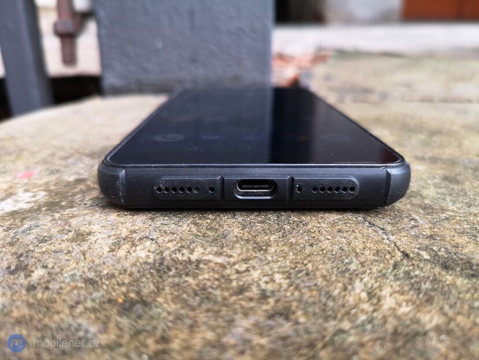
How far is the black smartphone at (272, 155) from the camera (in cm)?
15.9
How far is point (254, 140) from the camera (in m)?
0.153
